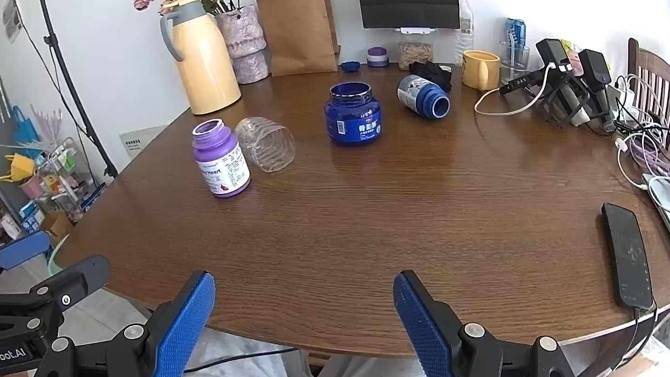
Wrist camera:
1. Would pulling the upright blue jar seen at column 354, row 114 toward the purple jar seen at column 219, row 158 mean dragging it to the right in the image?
no
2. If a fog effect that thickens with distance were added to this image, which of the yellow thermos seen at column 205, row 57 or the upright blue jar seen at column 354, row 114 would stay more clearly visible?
the upright blue jar
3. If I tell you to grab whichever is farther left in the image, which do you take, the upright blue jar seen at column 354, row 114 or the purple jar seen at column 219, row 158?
the purple jar
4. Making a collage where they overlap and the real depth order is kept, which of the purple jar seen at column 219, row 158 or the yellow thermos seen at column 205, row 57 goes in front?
the purple jar
